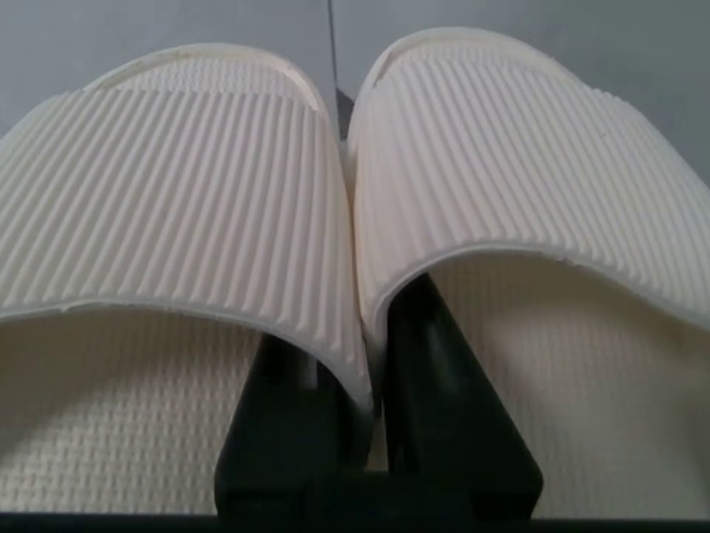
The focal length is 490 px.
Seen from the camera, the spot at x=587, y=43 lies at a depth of 39.0 cm.
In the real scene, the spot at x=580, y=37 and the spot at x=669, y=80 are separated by 7.2 cm, point to point.
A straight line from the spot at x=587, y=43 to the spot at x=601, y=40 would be 1.0 cm long.
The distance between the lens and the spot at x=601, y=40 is 38.9 cm.
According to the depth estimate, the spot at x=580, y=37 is 39.1 cm from the camera.
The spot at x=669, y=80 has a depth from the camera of 37.2 cm.
